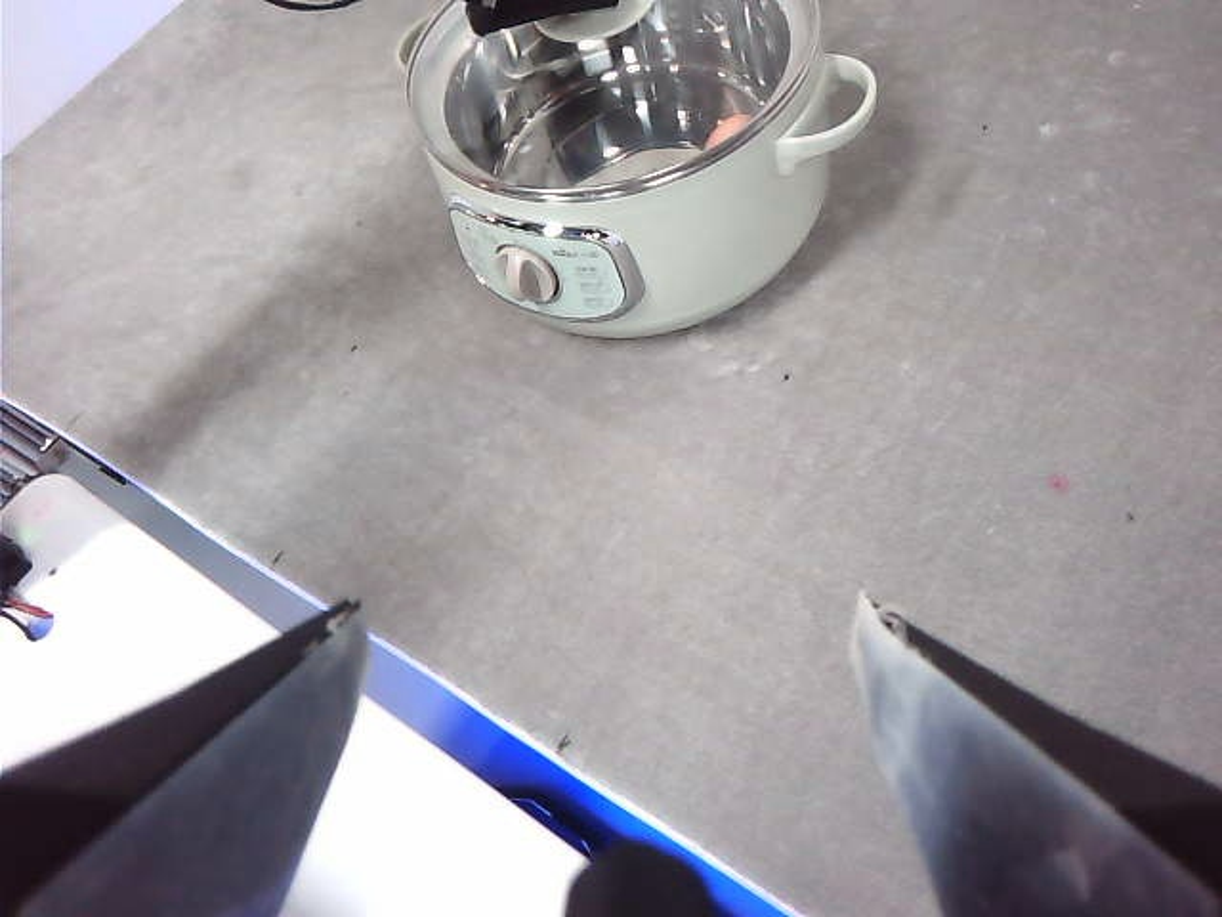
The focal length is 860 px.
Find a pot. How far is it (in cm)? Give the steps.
Location: (650, 268)
Edges: (432, 170), (829, 170)
Span in pixels = 829 − 432 = 397 px
Real span ≈ 22.9 cm
Distance = focal length × real span ÷ span in pixels = 860 × 22.9 ÷ 397 = 49.6 cm
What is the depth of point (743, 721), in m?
0.42
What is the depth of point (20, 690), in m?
0.51
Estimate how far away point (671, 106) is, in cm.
58.5
